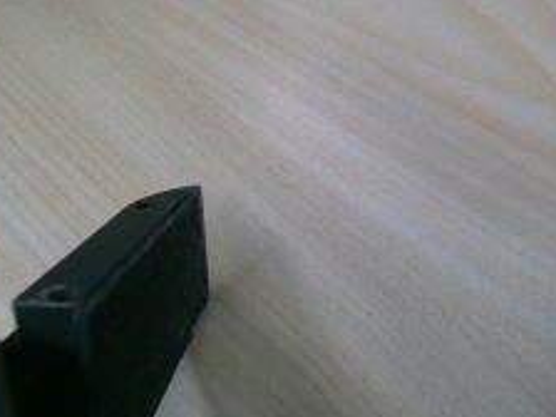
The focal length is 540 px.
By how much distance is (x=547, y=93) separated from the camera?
0.372ft

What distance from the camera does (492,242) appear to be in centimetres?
10.2

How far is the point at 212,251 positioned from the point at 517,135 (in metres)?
0.069

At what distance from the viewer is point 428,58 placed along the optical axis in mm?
123

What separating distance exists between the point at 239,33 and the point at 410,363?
0.288ft

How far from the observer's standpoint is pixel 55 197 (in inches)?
4.80

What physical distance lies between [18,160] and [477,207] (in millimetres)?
99

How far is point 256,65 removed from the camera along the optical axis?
12.9 centimetres

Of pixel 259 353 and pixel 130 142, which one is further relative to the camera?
pixel 130 142

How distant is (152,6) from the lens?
0.468 feet

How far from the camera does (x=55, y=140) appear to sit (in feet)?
0.421

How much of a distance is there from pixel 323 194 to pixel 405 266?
2.3 cm

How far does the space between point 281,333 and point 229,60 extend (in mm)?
67

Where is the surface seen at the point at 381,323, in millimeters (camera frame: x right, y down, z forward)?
(19, 21, 99)

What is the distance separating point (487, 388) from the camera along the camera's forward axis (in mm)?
91

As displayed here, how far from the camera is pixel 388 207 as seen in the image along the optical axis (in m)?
0.108

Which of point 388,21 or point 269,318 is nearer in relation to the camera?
point 269,318

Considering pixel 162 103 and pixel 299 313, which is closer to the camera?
pixel 299 313

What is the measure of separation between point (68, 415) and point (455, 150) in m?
0.084

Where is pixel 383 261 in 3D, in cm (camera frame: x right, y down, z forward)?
(2.1, 1.0, 10.4)

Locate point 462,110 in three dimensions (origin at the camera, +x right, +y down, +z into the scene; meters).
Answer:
(0.041, -0.022, 0.115)
